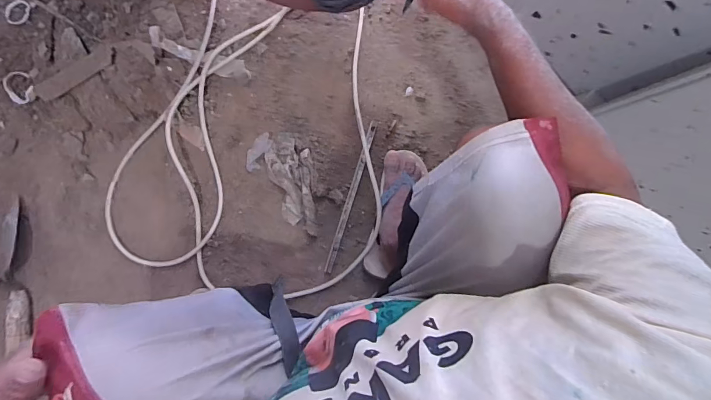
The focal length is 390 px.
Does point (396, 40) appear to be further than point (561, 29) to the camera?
Yes

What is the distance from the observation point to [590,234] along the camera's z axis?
305 millimetres

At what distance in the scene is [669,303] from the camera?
214 mm

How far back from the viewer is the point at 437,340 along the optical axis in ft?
0.913

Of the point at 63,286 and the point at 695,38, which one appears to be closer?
the point at 695,38

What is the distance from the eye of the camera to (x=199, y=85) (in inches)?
28.94

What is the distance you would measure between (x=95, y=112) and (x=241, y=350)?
0.576 meters

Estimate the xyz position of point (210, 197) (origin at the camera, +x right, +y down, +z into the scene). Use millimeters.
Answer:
(-286, -5, 764)

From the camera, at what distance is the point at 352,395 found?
27.2 centimetres

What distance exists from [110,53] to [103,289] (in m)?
0.442

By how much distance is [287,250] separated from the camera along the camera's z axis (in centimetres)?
77.0

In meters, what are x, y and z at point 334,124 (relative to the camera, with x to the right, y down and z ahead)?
(-0.043, -0.154, 0.786)

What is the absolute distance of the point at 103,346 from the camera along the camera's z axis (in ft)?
1.124

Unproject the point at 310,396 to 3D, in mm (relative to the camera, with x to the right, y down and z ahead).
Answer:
(-36, 157, 309)

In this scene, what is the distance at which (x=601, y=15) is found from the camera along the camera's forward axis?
62.0 centimetres

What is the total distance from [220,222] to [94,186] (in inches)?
9.50

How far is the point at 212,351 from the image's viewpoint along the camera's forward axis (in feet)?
1.252

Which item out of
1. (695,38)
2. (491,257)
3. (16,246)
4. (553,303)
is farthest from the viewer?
(16,246)

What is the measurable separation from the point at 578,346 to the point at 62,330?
41.1 centimetres

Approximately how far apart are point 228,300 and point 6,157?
0.578m

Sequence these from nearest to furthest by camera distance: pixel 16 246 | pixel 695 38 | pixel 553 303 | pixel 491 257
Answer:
pixel 553 303
pixel 491 257
pixel 695 38
pixel 16 246

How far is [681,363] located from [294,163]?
645mm
